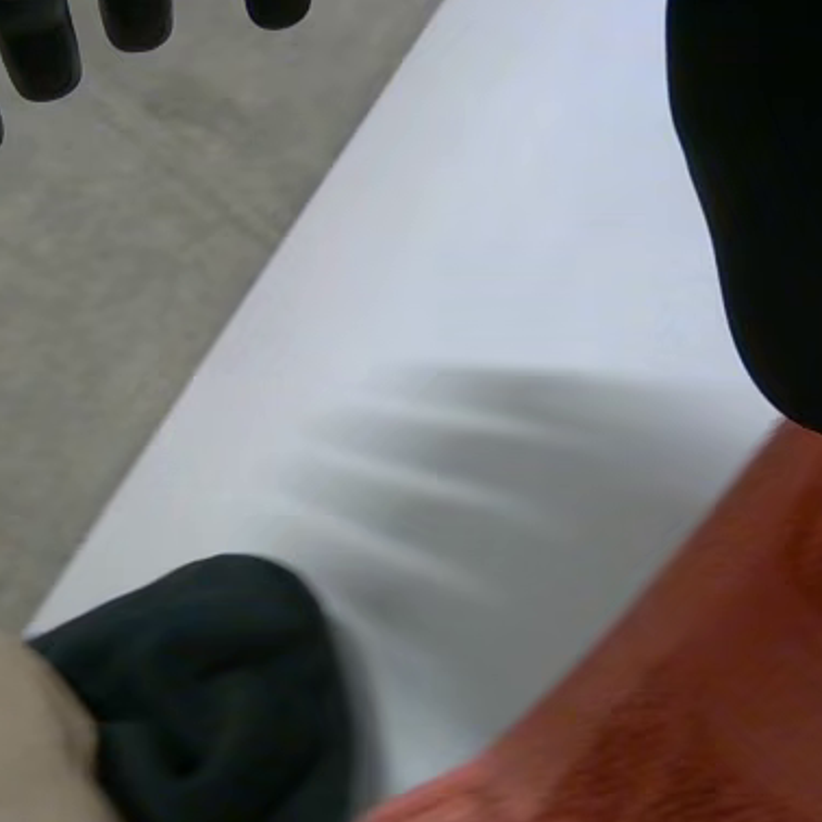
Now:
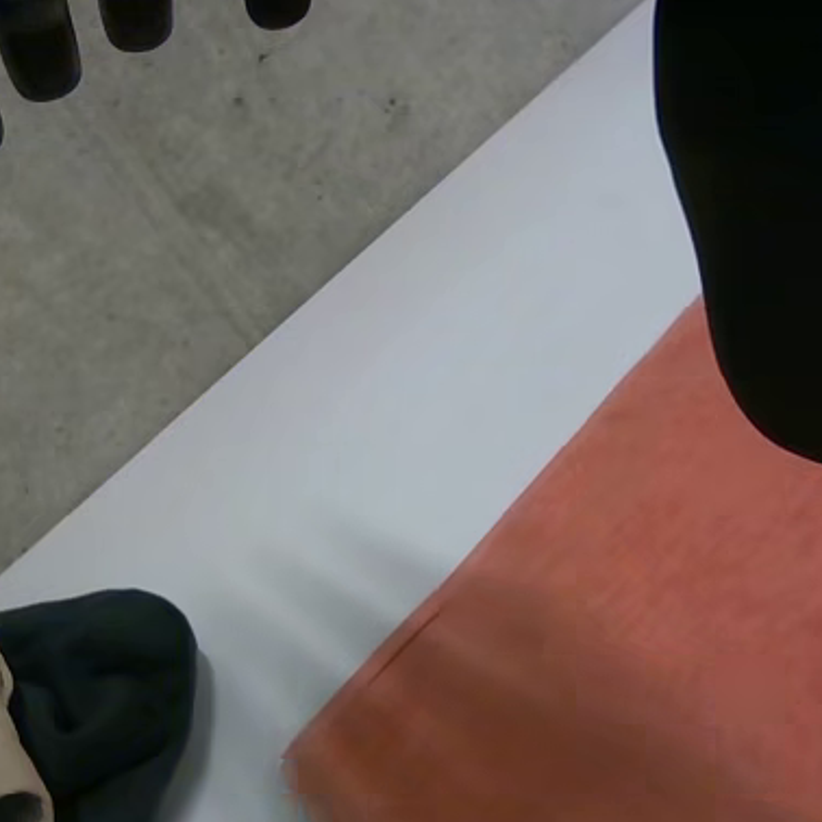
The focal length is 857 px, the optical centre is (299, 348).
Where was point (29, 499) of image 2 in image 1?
[70, 482]
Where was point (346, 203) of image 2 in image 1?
[337, 60]
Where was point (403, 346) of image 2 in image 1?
[462, 183]
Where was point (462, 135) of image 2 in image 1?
out of view
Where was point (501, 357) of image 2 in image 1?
[605, 148]
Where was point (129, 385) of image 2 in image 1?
[147, 328]
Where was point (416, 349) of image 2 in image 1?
[481, 179]
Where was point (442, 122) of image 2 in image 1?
out of view
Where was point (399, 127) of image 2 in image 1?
out of view
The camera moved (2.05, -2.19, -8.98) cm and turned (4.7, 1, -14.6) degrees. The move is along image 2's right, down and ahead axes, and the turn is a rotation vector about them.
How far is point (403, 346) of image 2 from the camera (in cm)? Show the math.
Match in image 1: (462, 183)
Lens distortion: small
Corrected for the turn = (462, 183) rotated by (-4.7, -1, 14.6) degrees = (472, 298)
Disparity in x = 472 - 403 = 69 px
Pixels from centre = 472 - 299 = 173 px
Depth = (focal length × move right - pixels from centre × move ahead) / disparity = (857 × 2.05 - 173 × (-8.98)) / 69 = (1756.85 - (-1553.54)) / 69 = 3310.39 / 69 = 48.0 cm
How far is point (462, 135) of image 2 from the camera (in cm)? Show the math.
Match in image 1: out of view, so can't triangulate
Depth ≈ 73.4 cm
